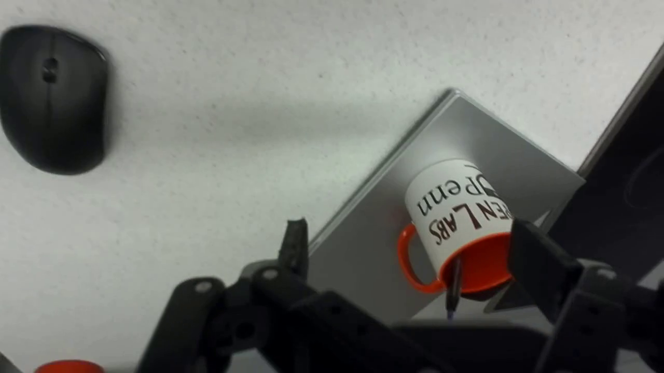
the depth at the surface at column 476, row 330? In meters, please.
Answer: approx. 0.094 meters
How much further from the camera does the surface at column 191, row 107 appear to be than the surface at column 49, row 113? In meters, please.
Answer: approx. 0.045 meters
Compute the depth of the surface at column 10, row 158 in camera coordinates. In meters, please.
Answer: approx. 0.302 meters
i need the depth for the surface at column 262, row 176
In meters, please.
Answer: approx. 0.365 meters
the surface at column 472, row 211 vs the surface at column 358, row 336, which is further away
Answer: the surface at column 472, row 211
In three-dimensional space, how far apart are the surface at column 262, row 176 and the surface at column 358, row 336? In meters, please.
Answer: approx. 0.294 meters
